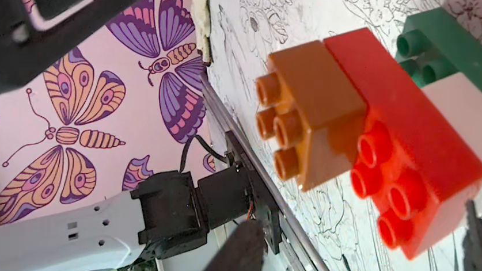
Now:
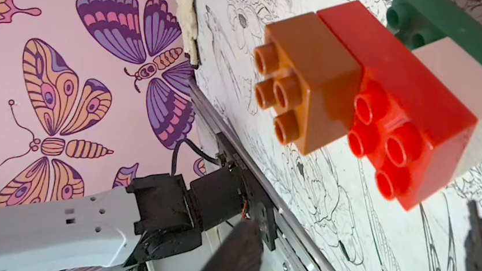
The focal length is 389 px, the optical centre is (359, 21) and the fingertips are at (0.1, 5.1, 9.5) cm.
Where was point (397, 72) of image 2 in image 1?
[403, 113]
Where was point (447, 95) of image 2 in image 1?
[456, 140]
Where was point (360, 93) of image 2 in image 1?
[364, 134]
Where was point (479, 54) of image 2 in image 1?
out of view
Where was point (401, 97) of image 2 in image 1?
[406, 142]
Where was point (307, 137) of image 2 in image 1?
[308, 175]
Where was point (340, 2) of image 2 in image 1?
[349, 24]
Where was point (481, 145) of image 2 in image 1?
out of view
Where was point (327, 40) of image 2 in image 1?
[332, 73]
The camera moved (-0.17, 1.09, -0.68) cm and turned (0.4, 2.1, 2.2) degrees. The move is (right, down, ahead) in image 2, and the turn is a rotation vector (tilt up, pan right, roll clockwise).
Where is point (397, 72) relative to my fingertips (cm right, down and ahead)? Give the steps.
In image 1: (403, 113)
Lens distortion: small
Corrected for the turn = (403, 113) rotated by (-0.4, -2.1, -2.2) degrees = (392, 114)
Parallax in y = 114 - 72 = 42 px
Pixels from centre = 114 - 21 = 93 px
Depth = (focal length * move down - pixels from centre * move ahead) / parallax = (389 * 1.09 - 93 * (-0.68)) / 42 = (424.01 - (-63.24)) / 42 = 487.25 / 42 = 11.6 cm
Right of the camera = (x - centre x) * depth / focal length = (397 - 359) * 11.6 / 389 = 1.1 cm
Down from the camera = (y - centre y) * depth / focal length = (72 - 21) * 11.6 / 389 = 1.5 cm
From the fingertips = (right, down, depth) - fingertips = (1.1, 1.5, 11.6) - (0.1, 5.1, 9.5) = (1.0, -3.6, 2.1) cm
Would closing now pinch that exact spot? no
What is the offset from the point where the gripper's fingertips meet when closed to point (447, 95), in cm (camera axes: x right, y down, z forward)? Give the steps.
In image 1: (456, 140)
Lens distortion: small
Corrected for the turn = (456, 140) rotated by (-0.4, -2.1, -2.2) degrees = (446, 138)
Parallax in y = 138 - 95 = 43 px
Pixels from centre = 138 - 21 = 117 px
Depth = (focal length * move down - pixels from centre * move ahead) / parallax = (389 * 1.09 - 117 * (-0.68)) / 43 = (424.01 - (-79.56)) / 43 = 503.57 / 43 = 11.7 cm
Right of the camera = (x - centre x) * depth / focal length = (447 - 359) * 11.7 / 389 = 2.6 cm
Down from the camera = (y - centre y) * depth / focal length = (95 - 21) * 11.7 / 389 = 2.2 cm
From the fingertips = (right, down, depth) - fingertips = (2.6, 2.2, 11.7) - (0.1, 5.1, 9.5) = (2.5, -2.9, 2.2) cm
Would closing now pinch that exact spot? no
